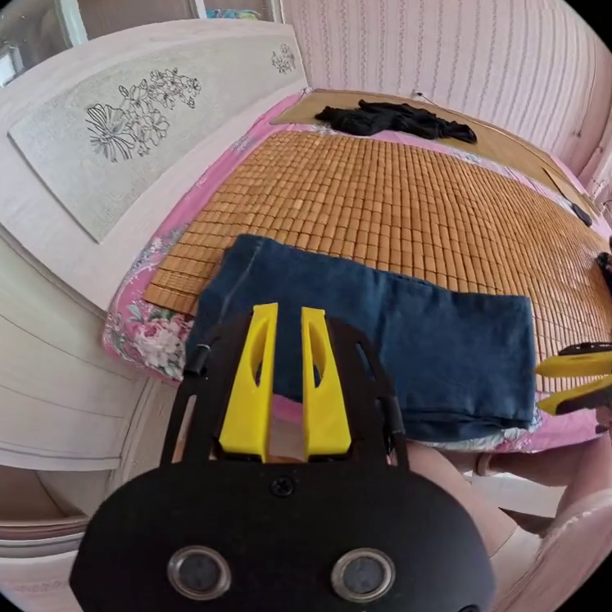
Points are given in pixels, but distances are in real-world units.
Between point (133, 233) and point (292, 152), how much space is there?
1.763 feet

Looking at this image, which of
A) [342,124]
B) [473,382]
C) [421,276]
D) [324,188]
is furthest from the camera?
[342,124]

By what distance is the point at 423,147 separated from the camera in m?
0.680

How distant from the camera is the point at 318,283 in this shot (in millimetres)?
369

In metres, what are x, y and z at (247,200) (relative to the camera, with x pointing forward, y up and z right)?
(0.532, 0.266, -0.144)

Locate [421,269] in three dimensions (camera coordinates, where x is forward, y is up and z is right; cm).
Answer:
(40.1, 6.7, 21.7)

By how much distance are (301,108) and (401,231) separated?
3.196 ft

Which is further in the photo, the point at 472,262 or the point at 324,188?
the point at 324,188

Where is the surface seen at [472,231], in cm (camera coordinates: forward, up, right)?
(45.7, 17.7, 40.3)

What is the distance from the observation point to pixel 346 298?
0.356m

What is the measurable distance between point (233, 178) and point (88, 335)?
615 millimetres

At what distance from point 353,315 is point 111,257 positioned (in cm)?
52.6

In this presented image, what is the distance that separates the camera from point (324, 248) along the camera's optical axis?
44.1 centimetres

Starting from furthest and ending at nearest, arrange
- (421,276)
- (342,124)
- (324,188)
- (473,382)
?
1. (342,124)
2. (324,188)
3. (421,276)
4. (473,382)

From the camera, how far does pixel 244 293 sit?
36.3 centimetres

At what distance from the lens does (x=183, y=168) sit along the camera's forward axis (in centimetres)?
52.6

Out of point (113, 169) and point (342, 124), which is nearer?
point (113, 169)

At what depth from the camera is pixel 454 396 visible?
281 mm

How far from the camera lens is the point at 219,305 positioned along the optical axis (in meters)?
0.353

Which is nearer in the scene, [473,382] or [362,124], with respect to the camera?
[473,382]

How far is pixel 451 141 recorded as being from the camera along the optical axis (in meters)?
0.736

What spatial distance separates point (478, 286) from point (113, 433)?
1.223 meters

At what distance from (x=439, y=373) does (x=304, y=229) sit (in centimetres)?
36.6
